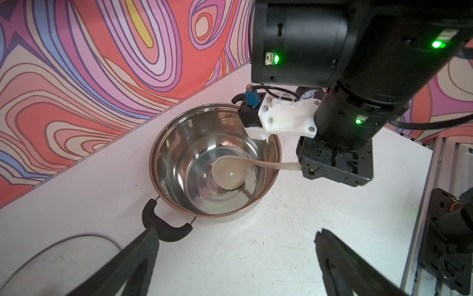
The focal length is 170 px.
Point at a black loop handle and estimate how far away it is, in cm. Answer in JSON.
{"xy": [170, 233], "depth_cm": 24.3}
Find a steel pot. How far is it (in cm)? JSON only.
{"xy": [206, 134], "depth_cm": 43.2}
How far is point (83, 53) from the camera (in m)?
0.390
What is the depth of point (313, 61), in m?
0.098
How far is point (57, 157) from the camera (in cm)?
44.5
